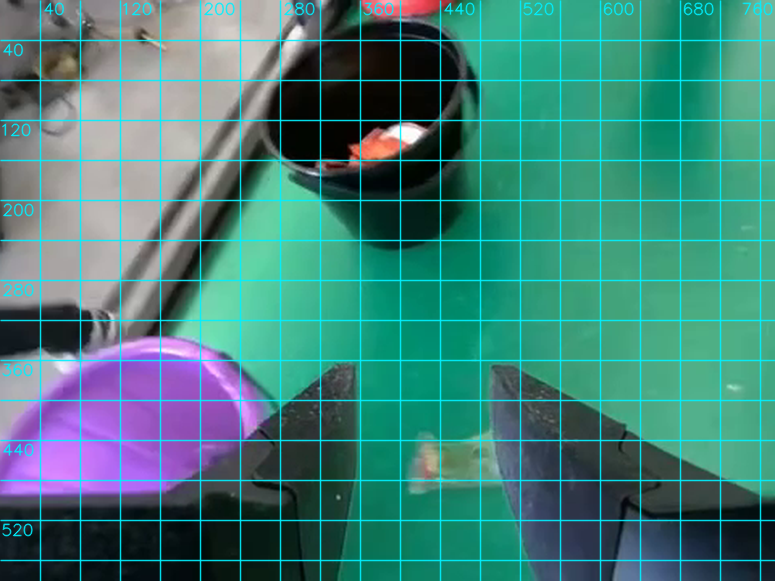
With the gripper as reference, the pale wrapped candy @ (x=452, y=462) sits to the right.
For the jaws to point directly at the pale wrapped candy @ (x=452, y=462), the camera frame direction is down.
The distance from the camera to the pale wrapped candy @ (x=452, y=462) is 33.0 cm.
